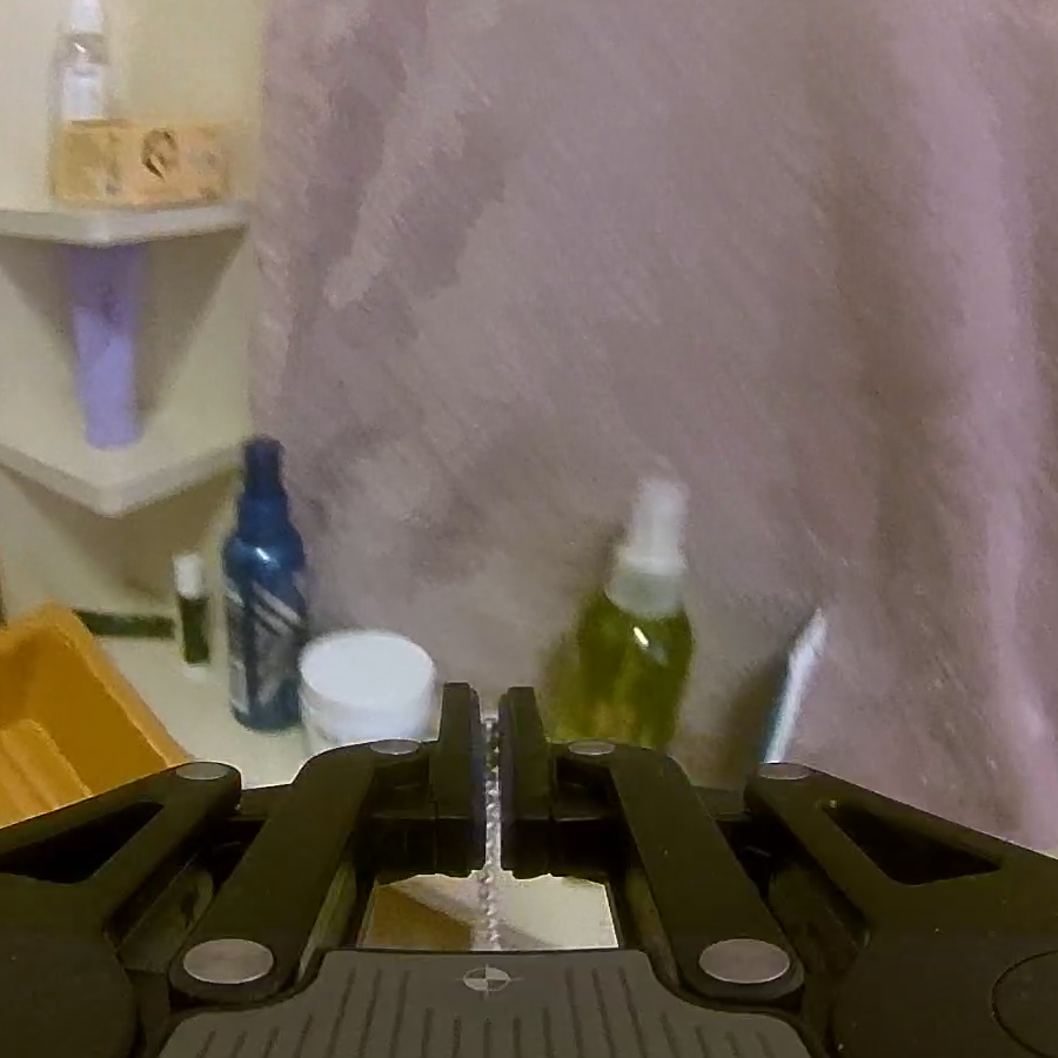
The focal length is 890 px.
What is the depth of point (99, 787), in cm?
43.3
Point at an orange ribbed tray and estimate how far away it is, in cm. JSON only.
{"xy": [19, 725], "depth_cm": 42.9}
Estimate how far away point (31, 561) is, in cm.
49.8
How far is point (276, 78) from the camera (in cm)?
36.8
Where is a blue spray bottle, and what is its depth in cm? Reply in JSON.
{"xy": [261, 562], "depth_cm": 41.3}
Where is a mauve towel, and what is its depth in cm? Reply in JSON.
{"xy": [770, 89], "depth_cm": 26.7}
